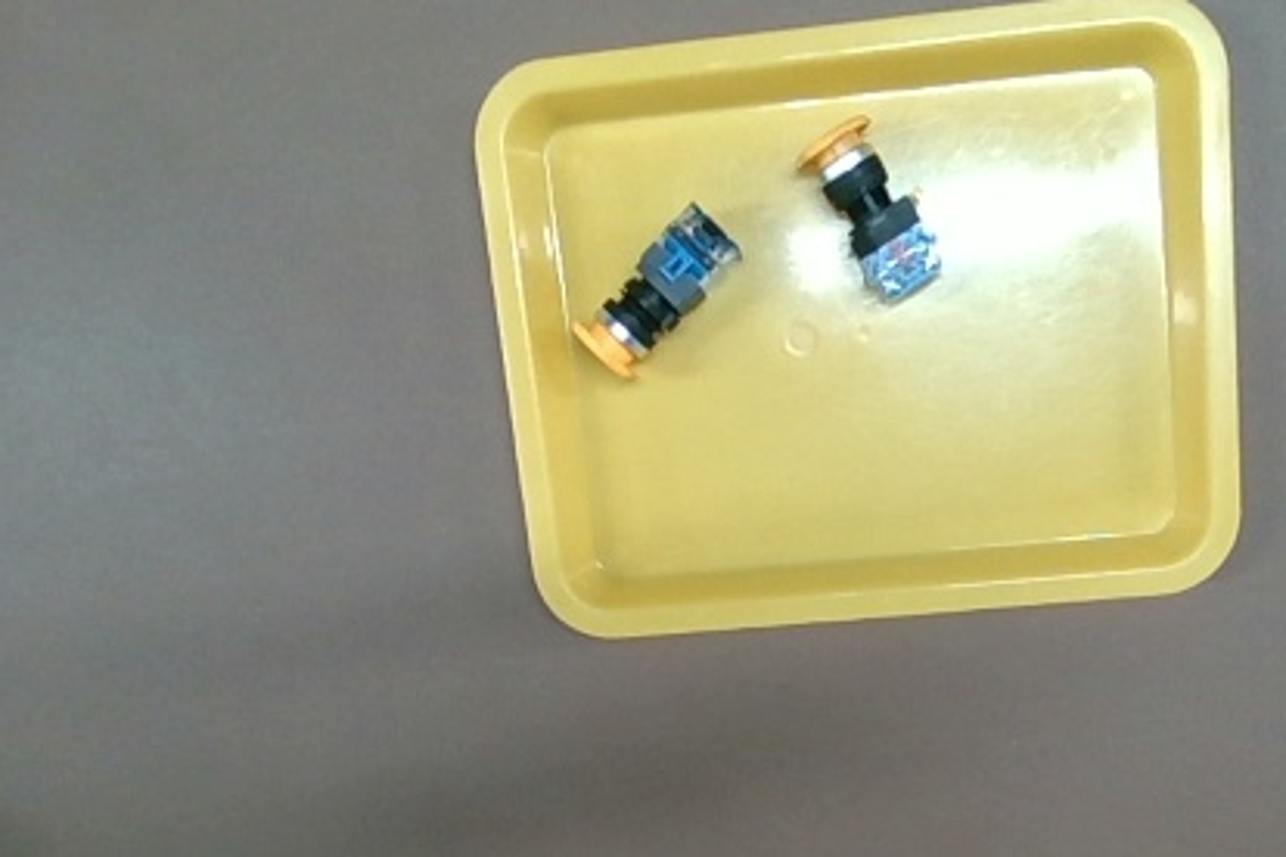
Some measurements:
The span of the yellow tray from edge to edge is 0.33 metres.
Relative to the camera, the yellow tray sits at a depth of 0.58 metres.
